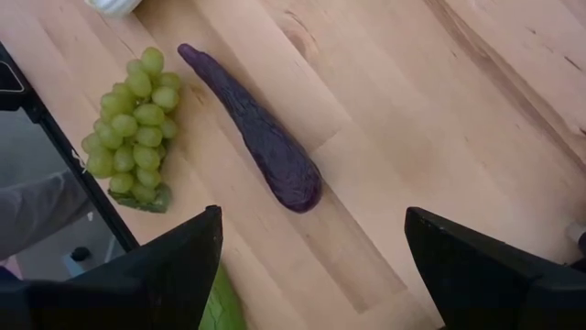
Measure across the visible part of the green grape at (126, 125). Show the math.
True size: about 1.7 cm
Opposite edges: (116, 116), (134, 132)
Size in pixels = sqrt((134 - 116)^2 + (132 - 116)^2) = 24 px
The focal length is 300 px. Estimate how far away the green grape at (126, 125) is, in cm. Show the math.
Depth = focal length * true size / size in pixels = 300 * 1.7 / 24 = 21.2 cm
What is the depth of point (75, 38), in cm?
29.5
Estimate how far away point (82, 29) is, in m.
0.29
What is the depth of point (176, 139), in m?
0.27
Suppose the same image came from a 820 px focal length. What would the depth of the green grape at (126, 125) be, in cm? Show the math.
Depth = focal length * true size / size in pixels = 820 * 1.7 / 24 = 58.1 cm
